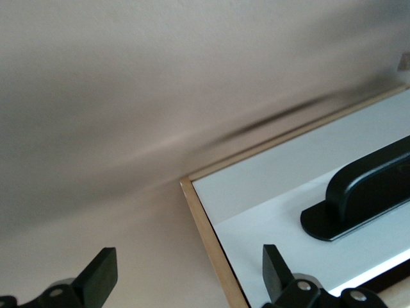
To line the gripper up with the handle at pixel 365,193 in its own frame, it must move 28 millimeters up.
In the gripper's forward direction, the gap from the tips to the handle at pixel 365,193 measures 42 millimeters.
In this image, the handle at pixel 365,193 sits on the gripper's right.
